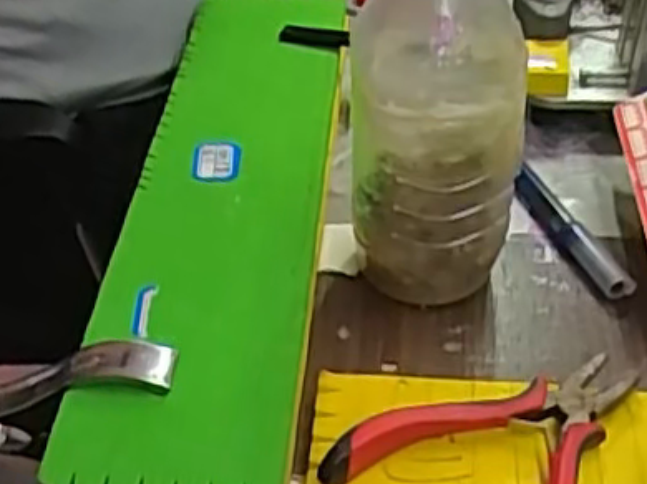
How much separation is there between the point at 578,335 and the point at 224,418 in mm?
146

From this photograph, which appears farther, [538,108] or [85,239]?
[85,239]

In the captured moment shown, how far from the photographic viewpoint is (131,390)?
35.4cm

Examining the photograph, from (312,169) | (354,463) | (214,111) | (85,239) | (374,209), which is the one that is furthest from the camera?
(85,239)

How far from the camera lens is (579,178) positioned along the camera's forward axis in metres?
0.473

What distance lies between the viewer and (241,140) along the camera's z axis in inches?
18.32

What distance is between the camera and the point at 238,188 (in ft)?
1.458

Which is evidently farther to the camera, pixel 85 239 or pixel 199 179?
pixel 85 239

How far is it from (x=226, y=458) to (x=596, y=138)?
266 millimetres

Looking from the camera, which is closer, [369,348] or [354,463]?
[354,463]

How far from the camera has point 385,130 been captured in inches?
14.52

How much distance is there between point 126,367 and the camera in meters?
0.352

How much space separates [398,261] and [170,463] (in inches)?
4.86

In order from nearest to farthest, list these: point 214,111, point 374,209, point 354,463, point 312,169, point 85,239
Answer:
point 354,463 → point 374,209 → point 312,169 → point 214,111 → point 85,239

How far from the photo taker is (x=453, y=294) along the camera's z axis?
1.354 feet

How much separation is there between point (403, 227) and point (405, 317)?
0.045 m

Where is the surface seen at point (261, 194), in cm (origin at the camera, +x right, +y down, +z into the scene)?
(-2.7, -2.0, 43.9)

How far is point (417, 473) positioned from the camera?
13.41 inches

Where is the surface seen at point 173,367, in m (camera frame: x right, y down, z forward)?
(-0.053, 0.045, 0.361)

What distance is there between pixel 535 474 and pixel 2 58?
457mm

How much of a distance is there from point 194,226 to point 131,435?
0.377 feet

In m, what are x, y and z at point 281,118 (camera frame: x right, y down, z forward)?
(-0.019, -0.056, 0.470)

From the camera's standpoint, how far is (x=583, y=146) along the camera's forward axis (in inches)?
19.84
